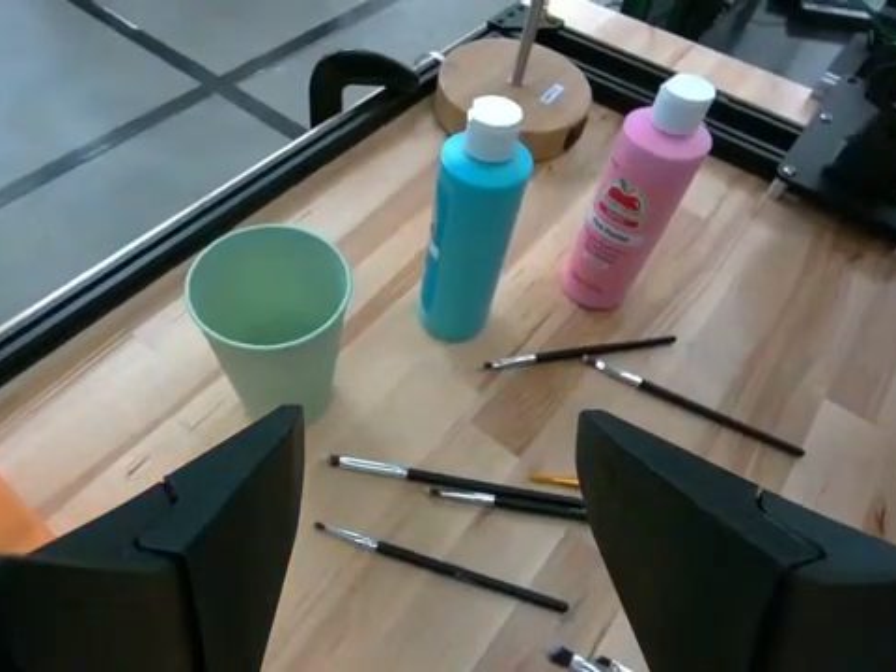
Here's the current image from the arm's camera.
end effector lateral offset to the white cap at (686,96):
14.7 cm to the right.
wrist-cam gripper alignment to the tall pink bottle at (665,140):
14.3 cm to the right; 4.6 cm up.
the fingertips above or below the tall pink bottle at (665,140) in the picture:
Below.
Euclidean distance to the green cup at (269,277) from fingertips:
25.2 cm.
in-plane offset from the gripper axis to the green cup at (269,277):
7.8 cm to the left; 2.8 cm down.
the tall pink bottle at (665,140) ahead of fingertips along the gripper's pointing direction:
25.6 cm.
